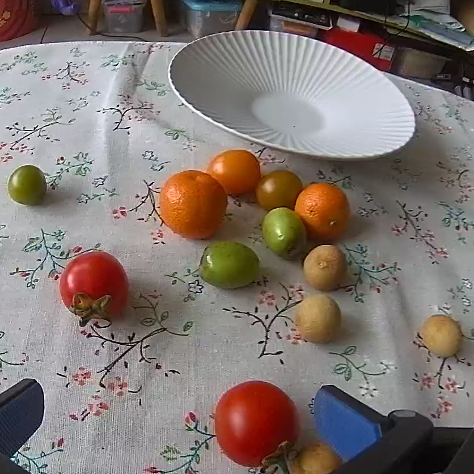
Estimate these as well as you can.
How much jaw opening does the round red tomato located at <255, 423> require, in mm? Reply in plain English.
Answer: The span of the round red tomato located at <255, 423> from edge to edge is 38 mm.
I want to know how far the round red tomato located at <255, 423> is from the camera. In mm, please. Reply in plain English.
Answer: The camera is separated from the round red tomato located at <255, 423> by 172 mm.
